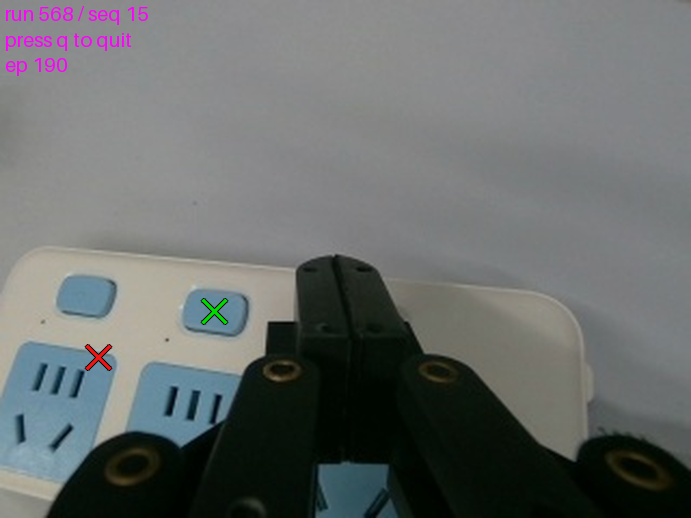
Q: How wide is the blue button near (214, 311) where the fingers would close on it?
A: 0.012 metres.
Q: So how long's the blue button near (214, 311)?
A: 0.018 metres.
